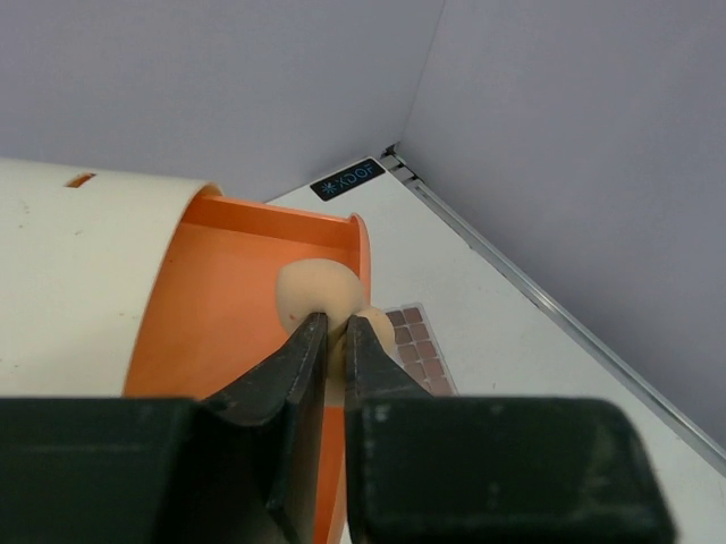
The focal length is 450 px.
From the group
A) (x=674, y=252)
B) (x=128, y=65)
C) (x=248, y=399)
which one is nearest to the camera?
(x=248, y=399)

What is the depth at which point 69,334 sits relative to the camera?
6.57 inches

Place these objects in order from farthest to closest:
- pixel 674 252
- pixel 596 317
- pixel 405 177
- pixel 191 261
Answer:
pixel 405 177, pixel 596 317, pixel 674 252, pixel 191 261

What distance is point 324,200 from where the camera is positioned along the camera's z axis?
22.40 inches

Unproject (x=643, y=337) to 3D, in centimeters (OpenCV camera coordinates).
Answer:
(33.4, 7.0, 50.9)

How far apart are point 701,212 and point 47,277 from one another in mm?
509

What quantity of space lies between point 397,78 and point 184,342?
1.463 feet

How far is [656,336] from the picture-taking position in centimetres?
49.8

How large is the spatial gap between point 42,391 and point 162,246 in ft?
0.231

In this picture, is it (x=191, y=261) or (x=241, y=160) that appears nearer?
(x=191, y=261)

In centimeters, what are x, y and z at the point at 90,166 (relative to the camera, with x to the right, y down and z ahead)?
(-21.6, -9.0, 36.1)

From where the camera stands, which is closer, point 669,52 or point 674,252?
point 669,52

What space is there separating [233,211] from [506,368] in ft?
1.115

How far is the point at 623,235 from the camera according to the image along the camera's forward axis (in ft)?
1.558

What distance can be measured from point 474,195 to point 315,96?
255 mm

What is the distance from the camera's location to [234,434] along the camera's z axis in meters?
0.043

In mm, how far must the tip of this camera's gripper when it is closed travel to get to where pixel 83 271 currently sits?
111

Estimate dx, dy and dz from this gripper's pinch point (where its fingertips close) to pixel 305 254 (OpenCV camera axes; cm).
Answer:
(-2.7, -3.1, 14.9)

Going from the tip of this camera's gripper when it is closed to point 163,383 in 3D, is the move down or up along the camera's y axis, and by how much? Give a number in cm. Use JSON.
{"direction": "down", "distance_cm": 3.9}

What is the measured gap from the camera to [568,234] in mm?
524

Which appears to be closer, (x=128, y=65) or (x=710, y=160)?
(x=128, y=65)

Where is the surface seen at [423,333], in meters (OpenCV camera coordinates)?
(0.074, 0.062, 0.478)

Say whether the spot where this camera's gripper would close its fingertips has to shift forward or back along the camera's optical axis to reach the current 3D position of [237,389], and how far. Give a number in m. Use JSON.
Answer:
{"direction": "back", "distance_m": 0.065}

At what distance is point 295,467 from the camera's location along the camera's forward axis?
70 mm

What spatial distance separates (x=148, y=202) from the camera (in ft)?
0.695

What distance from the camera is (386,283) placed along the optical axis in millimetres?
512

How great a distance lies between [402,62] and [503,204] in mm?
217
